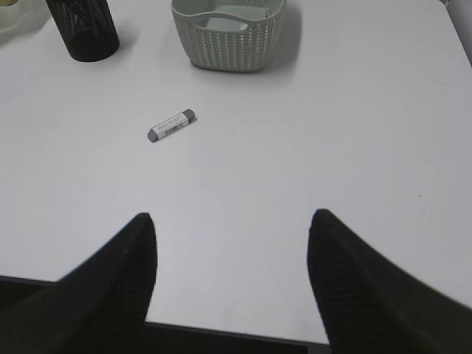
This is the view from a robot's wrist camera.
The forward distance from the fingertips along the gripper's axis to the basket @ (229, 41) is 0.393 m.
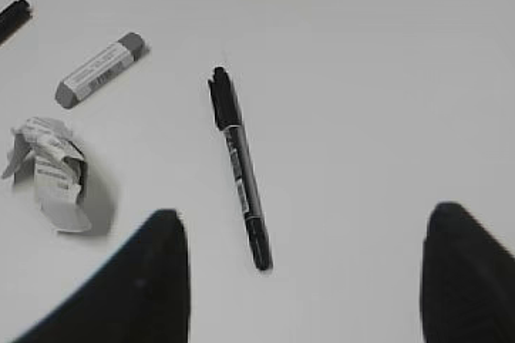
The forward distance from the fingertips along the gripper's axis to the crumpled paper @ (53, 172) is 0.234 m.
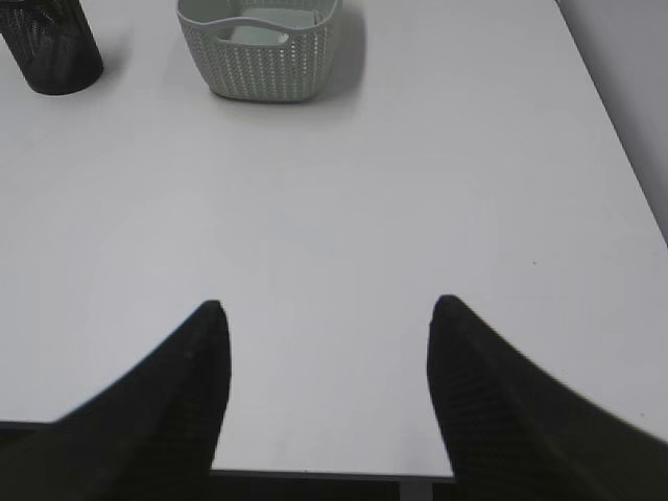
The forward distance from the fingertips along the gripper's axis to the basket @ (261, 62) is 0.394 m.
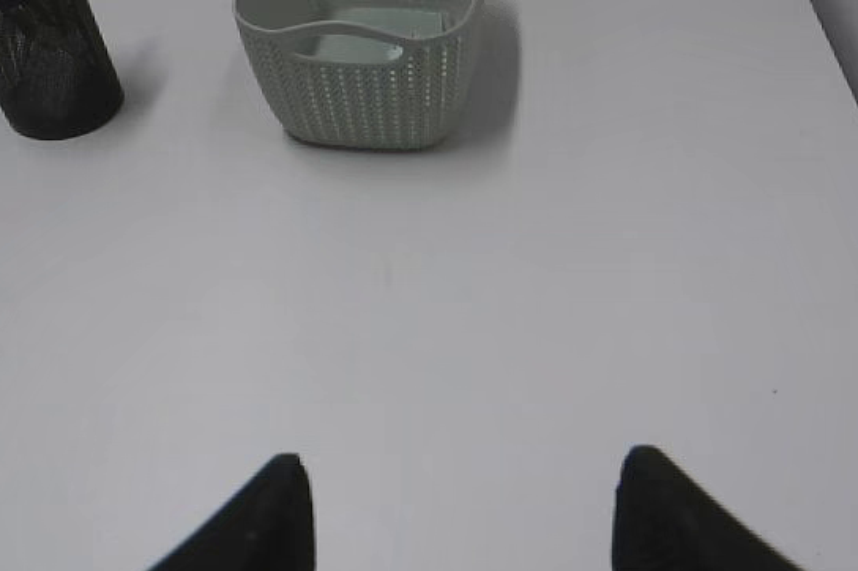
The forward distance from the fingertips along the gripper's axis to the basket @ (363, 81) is 0.391 m.
